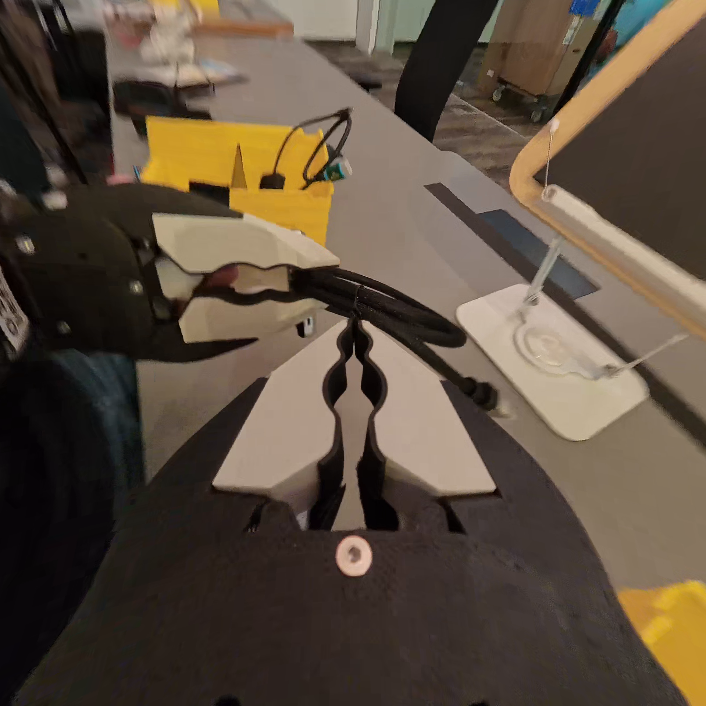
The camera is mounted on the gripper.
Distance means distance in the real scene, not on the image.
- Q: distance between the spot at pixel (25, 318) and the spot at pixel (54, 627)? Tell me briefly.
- About 26 cm apart.
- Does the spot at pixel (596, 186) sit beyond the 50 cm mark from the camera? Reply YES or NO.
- NO
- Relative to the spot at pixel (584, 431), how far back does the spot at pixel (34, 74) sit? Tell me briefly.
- 101 cm, approximately.
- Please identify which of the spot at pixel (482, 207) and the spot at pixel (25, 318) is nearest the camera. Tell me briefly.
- The spot at pixel (25, 318) is nearer the lens.
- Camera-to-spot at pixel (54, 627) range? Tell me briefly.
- Roughly 23 cm from the viewpoint.
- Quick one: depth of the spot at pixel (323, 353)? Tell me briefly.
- 11 cm.
